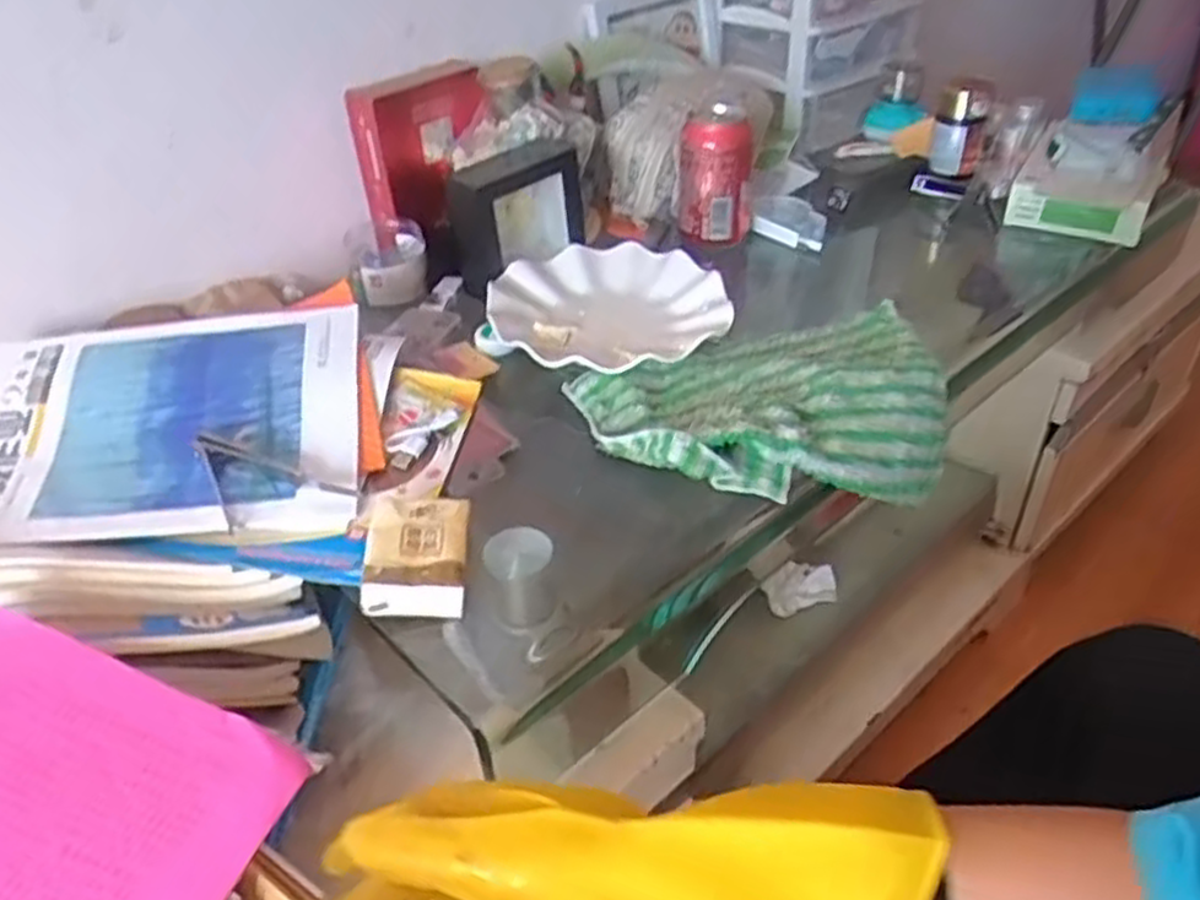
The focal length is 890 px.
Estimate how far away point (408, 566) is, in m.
0.482
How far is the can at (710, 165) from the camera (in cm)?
78.9
